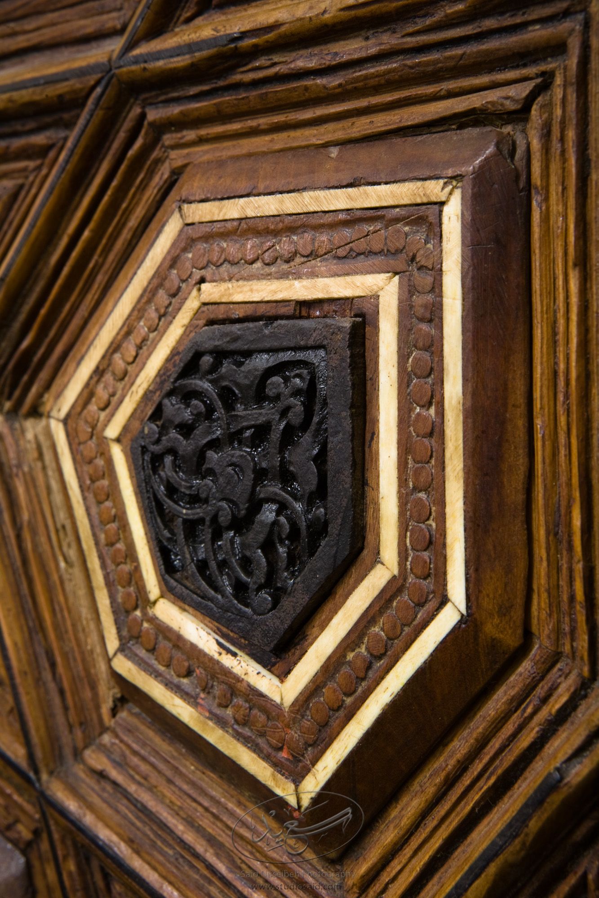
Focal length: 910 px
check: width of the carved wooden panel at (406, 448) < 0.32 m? yes
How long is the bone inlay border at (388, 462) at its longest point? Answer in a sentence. The estimated length of the bone inlay border at (388, 462) is 0.12 m.
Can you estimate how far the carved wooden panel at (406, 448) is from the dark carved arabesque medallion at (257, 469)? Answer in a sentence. Taking depth into account, the dark carved arabesque medallion at (257, 469) and the carved wooden panel at (406, 448) are 0.03 m apart.
